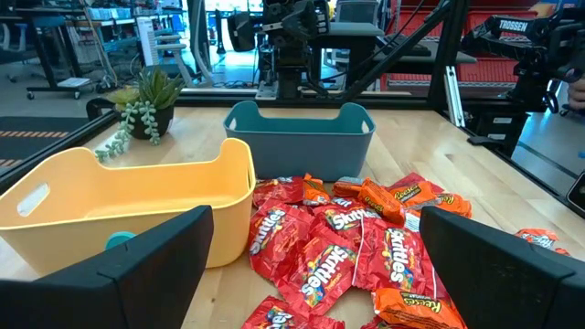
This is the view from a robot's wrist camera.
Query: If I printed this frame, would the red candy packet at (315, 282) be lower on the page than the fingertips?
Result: Yes
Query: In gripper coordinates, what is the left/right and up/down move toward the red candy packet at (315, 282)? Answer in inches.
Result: 0.3 in right / 4.9 in down
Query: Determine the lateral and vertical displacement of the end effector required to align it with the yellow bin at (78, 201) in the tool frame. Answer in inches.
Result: 9.8 in left / 3.5 in down
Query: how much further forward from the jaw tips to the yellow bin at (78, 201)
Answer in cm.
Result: Around 19.3 cm
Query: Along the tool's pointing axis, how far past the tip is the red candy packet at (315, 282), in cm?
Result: Around 10.8 cm
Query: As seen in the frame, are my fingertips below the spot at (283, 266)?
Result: No
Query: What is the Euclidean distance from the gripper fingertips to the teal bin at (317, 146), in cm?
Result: Around 26.9 cm
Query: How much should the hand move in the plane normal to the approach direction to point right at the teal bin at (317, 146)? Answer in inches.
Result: 0.7 in right / 1.9 in down
